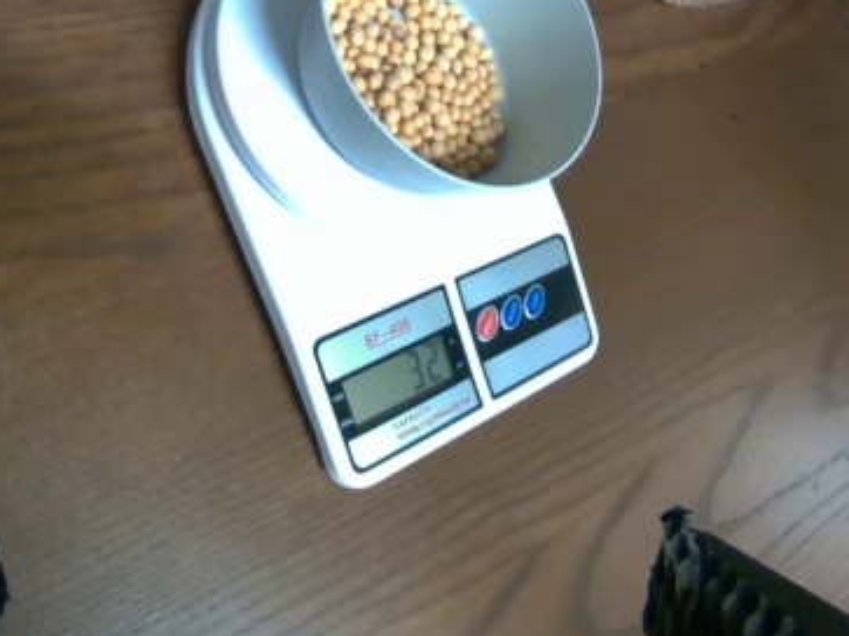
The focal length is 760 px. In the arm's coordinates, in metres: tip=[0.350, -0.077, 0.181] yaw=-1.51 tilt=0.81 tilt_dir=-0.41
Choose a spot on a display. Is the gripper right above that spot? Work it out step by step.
Display: at (415, 370)
Going straight down, the gripper lands at: (86, 518)
Gap right in the image ≈ 0.121 m
Gap up in the image ≈ 0.059 m
Image right, in the arm's axes = (cos(yaw), sin(yaw)) = (cos(-1.51), sin(-1.51)) = (0.061, -0.998)
Image up, in the arm's axes = (-sin(yaw), cos(yaw)) = (0.998, 0.061)
Move = gap right * image right + gap up * image up = 0.121 * (0.061, -0.998) + 0.059 * (0.998, 0.061) = (0.066, -0.117) m
New position = tip + move = (0.350, -0.077) + (0.066, -0.117) = (0.416, -0.194) m
Distance to move = sqrt(0.066^2 + (-0.117)^2) = 0.134 m
Lined up (within 0.02 m)? 0.134 >= 0.02, so no
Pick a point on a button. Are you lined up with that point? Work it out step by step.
Button: at (536, 298)
Going straight down, the gripper lands at: (86, 518)
Gap right in the image ≈ 0.184 m
Gap up in the image ≈ 0.097 m
Image right, in the arm's axes = (cos(yaw), sin(yaw)) = (cos(-1.51), sin(-1.51)) = (0.061, -0.998)
Image up, in the arm's axes = (-sin(yaw), cos(yaw)) = (0.998, 0.061)
Move = gap right * image right + gap up * image up = 0.184 * (0.061, -0.998) + 0.097 * (0.998, 0.061) = (0.108, -0.178) m
New position = tip + move = (0.350, -0.077) + (0.108, -0.178) = (0.458, -0.255) m
Distance to move = sqrt(0.108^2 + (-0.178)^2) = 0.208 m
Lined up (within 0.02 m)? 0.208 >= 0.02, so no
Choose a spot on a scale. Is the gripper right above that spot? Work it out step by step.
Scale: at (422, 286)
Going straight down, the gripper lands at: (86, 518)
Gap right in the image ≈ 0.122 m
Gap up in the image ≈ 0.094 m
Image right, in the arm's axes = (cos(yaw), sin(yaw)) = (cos(-1.51), sin(-1.51)) = (0.061, -0.998)
Image up, in the arm's axes = (-sin(yaw), cos(yaw)) = (0.998, 0.061)
Move = gap right * image right + gap up * image up = 0.122 * (0.061, -0.998) + 0.094 * (0.998, 0.061) = (0.101, -0.116) m
New position = tip + move = (0.350, -0.077) + (0.101, -0.116) = (0.451, -0.193) m
Distance to move = sqrt(0.101^2 + (-0.116)^2) = 0.154 m
Lined up (within 0.02 m)? 0.154 >= 0.02, so no
